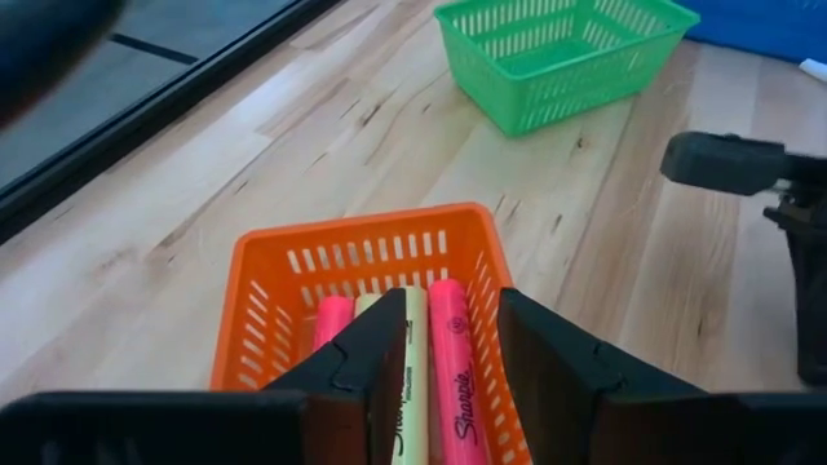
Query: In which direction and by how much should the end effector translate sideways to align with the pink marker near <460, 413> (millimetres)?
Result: 8 millimetres right
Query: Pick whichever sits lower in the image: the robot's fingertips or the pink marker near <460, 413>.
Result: The pink marker near <460, 413>
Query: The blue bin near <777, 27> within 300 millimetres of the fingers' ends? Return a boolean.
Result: False
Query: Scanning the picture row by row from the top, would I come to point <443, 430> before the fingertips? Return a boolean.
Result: False
